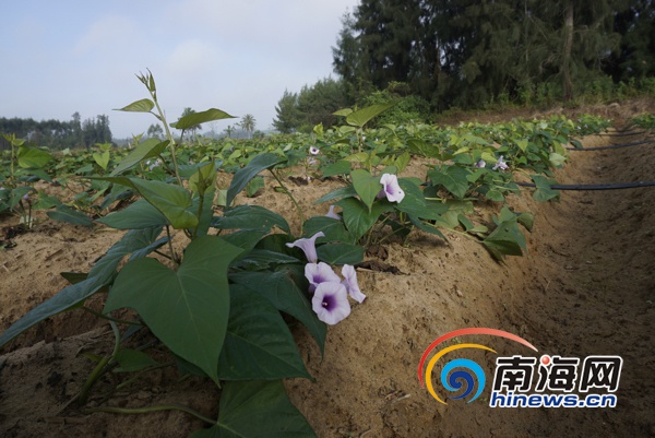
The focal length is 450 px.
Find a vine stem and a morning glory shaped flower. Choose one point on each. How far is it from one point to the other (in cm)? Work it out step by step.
Vine stem: pixel (153, 410), depth ~ 42.0 cm
Morning glory shaped flower: pixel (331, 303), depth ~ 47.2 cm
Offset in the image plane ~ 18.8 cm
Depth offset = 47.2 - 42.0 = 5.2 cm
Distance = sqrt(offset in the image plane**2 + depth offset**2) = sqrt(18.8**2 + 5.2**2) = 19.5 cm
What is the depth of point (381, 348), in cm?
60.1
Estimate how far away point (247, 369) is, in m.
0.37
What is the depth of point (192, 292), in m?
0.36
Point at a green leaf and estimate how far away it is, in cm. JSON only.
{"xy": [182, 299], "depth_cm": 35.4}
